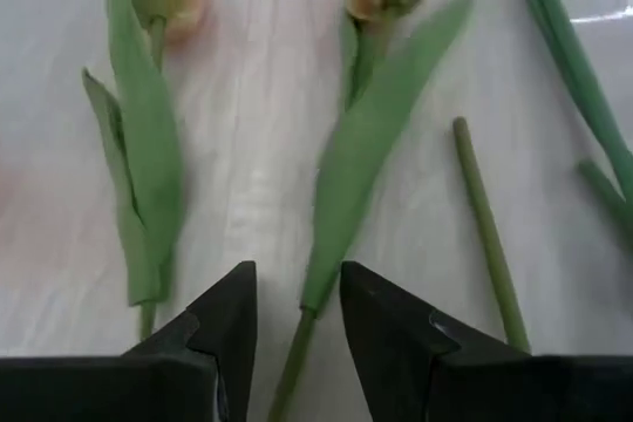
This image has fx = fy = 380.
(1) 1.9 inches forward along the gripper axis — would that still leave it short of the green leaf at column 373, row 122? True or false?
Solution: False
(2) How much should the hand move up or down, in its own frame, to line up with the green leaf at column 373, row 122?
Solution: Up 1.6 inches
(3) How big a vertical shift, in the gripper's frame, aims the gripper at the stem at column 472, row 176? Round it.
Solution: Up 1 inch
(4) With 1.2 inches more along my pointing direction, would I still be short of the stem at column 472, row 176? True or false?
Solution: False
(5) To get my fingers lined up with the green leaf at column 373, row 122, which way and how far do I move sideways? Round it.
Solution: Right 1 inch
